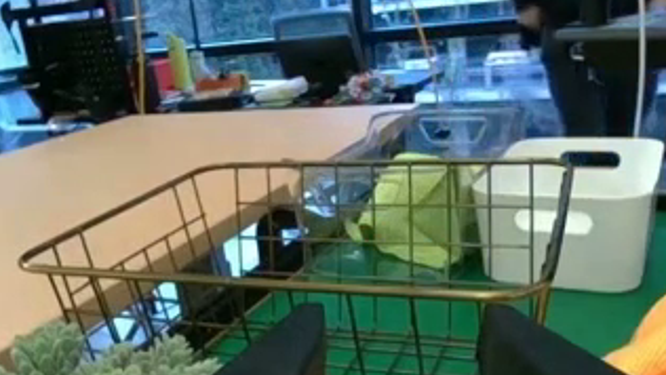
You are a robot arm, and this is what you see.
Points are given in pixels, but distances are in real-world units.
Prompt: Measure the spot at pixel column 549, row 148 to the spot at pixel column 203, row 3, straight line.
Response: 332 cm

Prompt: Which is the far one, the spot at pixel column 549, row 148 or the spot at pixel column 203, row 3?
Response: The spot at pixel column 203, row 3

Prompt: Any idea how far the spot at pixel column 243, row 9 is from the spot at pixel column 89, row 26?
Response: 142 cm

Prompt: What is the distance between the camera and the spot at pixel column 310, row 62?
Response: 258 cm

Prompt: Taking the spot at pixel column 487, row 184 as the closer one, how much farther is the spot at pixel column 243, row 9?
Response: 318 cm

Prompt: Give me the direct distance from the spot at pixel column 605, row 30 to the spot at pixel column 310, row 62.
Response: 155 cm

